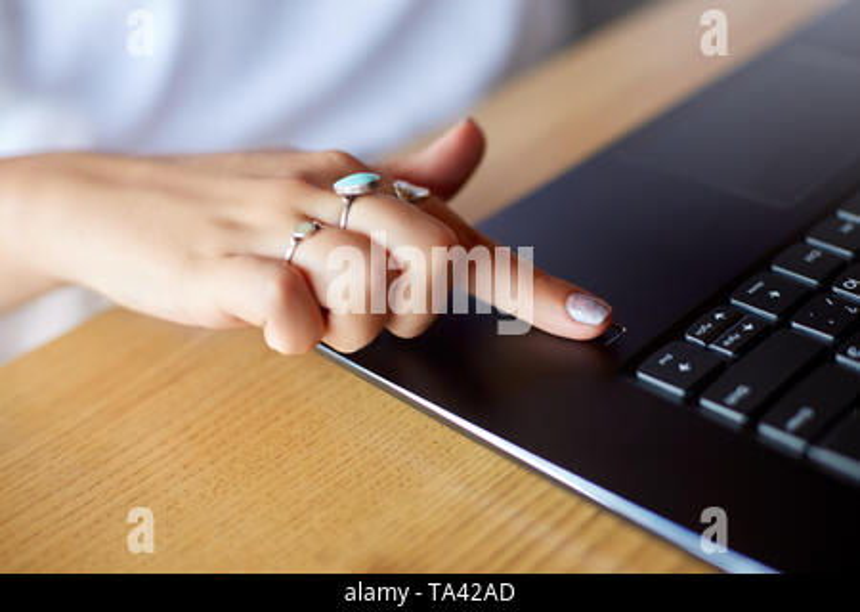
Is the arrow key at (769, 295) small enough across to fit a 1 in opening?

yes

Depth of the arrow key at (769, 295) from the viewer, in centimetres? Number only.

36.9

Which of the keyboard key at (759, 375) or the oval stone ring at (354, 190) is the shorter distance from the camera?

keyboard key

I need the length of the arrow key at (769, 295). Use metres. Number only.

0.020

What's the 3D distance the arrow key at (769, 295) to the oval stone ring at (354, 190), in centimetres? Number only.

12.2

